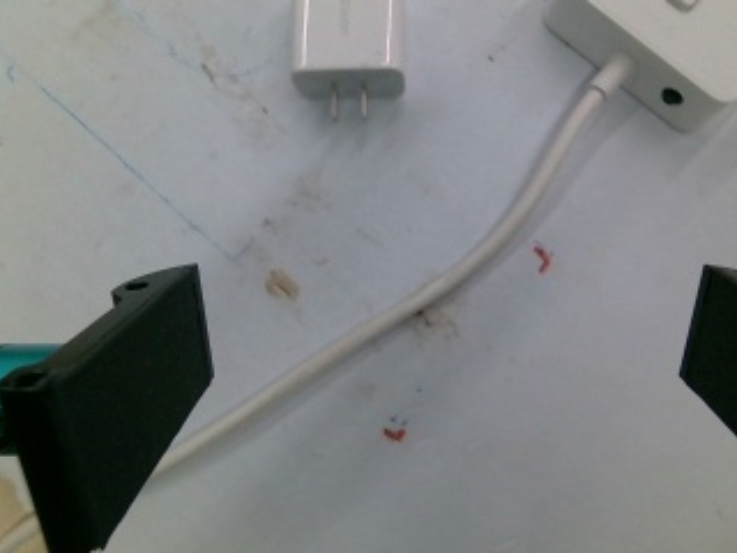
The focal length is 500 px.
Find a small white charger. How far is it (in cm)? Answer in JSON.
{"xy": [353, 47], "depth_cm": 20.0}
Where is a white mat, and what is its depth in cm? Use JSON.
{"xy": [86, 162], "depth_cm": 22.8}
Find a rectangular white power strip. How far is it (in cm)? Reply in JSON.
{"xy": [682, 51], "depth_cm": 19.2}
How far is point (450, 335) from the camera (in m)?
0.213
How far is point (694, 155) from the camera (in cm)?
21.7
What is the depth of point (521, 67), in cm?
22.4
